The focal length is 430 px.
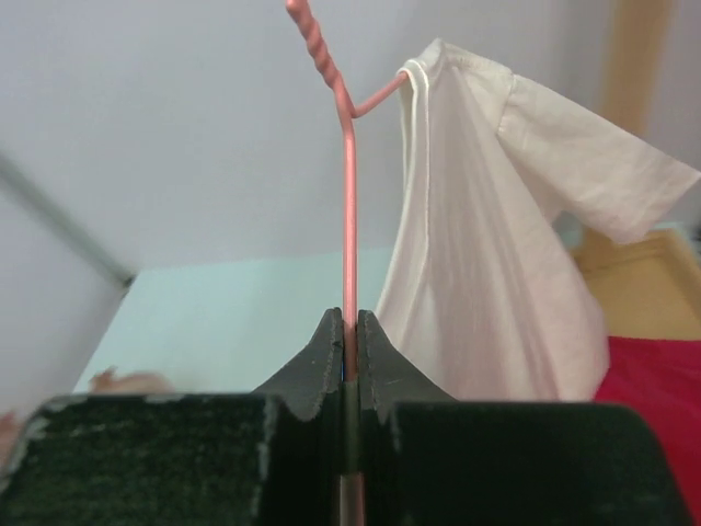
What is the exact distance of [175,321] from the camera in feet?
2.874

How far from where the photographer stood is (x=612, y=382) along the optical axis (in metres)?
0.495

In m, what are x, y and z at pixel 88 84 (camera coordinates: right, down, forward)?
(-0.402, -0.272, 0.636)

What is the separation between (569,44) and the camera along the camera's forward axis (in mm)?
507

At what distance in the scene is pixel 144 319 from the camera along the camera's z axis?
0.909m

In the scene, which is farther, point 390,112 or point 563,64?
point 390,112

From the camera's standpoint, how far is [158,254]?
95.9 cm

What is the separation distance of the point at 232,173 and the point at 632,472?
76.3 centimetres

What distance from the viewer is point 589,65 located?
1.711ft

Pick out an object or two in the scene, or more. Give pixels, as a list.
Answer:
- pink wire hanger [348, 208]
- shirt [483, 252]

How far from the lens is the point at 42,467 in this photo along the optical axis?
31mm

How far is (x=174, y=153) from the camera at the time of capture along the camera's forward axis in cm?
72.1

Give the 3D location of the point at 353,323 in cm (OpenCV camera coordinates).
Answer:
(-0.1, 1.7, 12.4)

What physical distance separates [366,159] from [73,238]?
688mm

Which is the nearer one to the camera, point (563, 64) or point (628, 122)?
point (628, 122)

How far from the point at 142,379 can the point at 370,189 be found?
0.472 m

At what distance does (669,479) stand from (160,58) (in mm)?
698

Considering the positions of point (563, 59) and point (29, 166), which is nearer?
point (563, 59)
